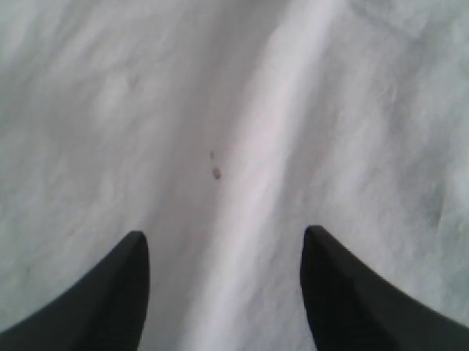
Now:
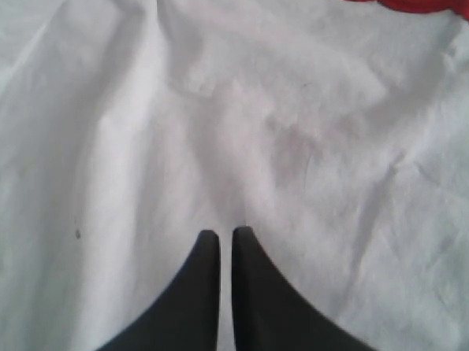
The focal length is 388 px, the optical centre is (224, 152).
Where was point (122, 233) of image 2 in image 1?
[268, 186]
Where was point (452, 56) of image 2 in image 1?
out of view
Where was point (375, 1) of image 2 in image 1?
out of view
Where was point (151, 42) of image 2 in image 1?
out of view
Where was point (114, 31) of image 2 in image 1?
out of view
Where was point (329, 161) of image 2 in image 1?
out of view
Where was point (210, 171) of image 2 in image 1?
[402, 131]
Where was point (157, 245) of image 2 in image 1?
[313, 213]
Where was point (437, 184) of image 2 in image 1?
out of view
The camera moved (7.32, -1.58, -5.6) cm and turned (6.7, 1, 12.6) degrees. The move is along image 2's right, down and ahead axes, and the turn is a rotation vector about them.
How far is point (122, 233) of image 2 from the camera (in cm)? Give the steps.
Match in image 1: (268, 186)
Lens distortion: small
With the camera's turn undone = (268, 186) rotated by (-6.7, -1, -12.6) degrees = (273, 222)
Shift in x = 273 - 122 = 151 px
Pixels from centre = 273 - 224 = 49 px
Depth = (focal length * move right - pixels from centre * move ahead) / shift = (388 * 7.32 - 49 * (-5.6)) / 151 = (2840.16 - (-274.4)) / 151 = 3114.56 / 151 = 20.6 cm
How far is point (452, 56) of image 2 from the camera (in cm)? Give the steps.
Match in image 1: out of view, so can't triangulate
Depth by eye ≈ 21.0 cm
